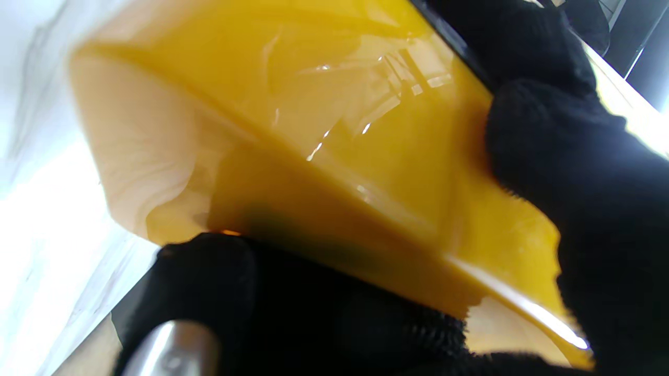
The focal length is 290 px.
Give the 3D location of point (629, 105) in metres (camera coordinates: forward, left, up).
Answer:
(0.861, -0.912, 0.259)

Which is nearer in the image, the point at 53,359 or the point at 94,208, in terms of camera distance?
the point at 94,208

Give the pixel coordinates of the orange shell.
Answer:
[340, 130]

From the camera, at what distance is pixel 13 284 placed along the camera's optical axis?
0.256 m

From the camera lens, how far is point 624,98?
33.93 inches

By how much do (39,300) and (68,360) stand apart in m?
0.342

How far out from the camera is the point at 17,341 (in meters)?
0.331

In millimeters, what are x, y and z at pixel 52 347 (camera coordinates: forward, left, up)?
(431, 434, -244)

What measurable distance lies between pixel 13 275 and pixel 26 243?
44 millimetres

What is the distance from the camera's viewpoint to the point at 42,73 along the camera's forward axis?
15.7cm

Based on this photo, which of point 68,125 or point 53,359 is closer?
point 68,125

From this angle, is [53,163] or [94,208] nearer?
[53,163]

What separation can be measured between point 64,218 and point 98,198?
0.100 ft

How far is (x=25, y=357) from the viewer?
37.6cm

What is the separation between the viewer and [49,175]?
0.208m

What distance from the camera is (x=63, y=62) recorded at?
162 millimetres

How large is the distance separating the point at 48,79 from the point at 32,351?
440mm

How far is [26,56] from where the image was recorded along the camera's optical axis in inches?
5.66
